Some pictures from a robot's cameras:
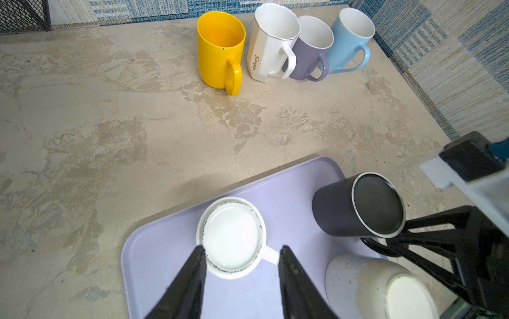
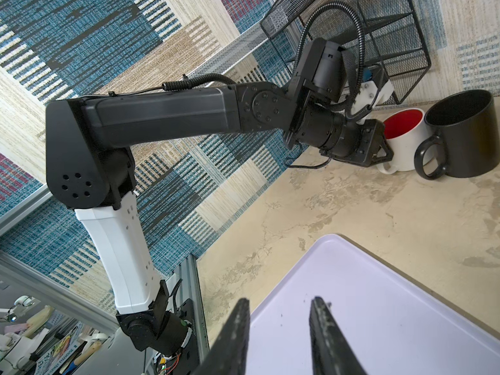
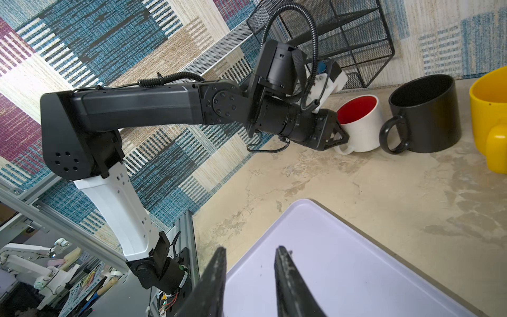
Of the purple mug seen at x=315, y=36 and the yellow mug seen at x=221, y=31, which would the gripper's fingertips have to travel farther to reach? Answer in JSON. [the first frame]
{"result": "purple mug"}
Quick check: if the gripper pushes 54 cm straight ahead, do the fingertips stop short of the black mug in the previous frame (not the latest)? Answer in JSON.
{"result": false}
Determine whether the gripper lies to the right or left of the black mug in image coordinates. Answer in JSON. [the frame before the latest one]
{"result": "left"}
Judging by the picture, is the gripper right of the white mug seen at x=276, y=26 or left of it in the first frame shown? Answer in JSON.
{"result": "left"}
